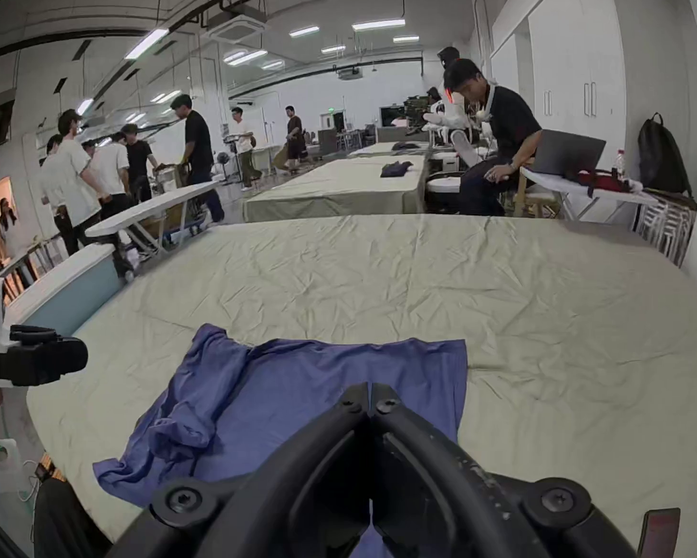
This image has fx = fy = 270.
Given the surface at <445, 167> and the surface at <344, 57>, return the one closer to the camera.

The surface at <445, 167> is nearer the lens.

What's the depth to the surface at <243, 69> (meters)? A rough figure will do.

Approximately 6.2 metres.

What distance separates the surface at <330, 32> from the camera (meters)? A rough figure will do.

Around 5.4 metres.

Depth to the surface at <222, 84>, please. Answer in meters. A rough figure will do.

Looks like 6.4 metres.

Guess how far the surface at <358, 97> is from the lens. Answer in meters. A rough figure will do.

I'd say 6.4 metres.

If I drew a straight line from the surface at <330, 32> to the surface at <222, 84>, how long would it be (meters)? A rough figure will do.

I'd say 3.6 metres.

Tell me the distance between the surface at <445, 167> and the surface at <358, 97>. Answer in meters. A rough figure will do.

About 4.2 metres, straight-line.

